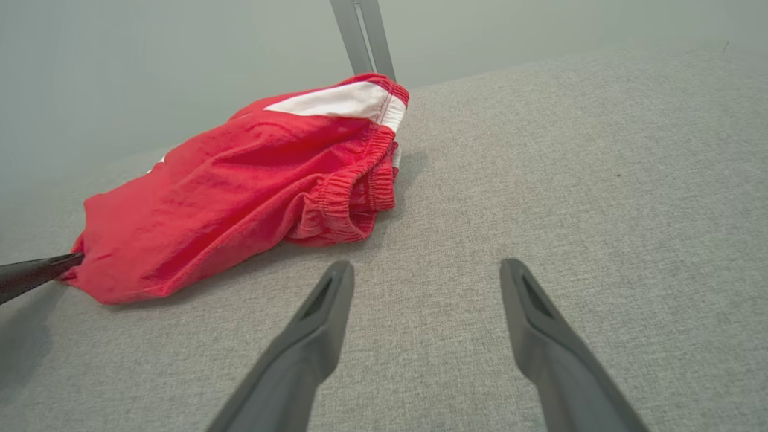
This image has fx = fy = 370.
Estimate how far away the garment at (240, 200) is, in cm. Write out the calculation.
True size: about 9.2 cm
Edge pixels: (219, 126), (256, 254)
Size in the image = sqrt((256 - 219)^2 + (254 - 126)^2) = 133 px
Distance from the camera = focal length * true size / size in the image = 370 * 9.2 / 133 = 25.6 cm
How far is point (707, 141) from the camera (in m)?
0.264
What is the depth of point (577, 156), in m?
0.275
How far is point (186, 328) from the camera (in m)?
0.234
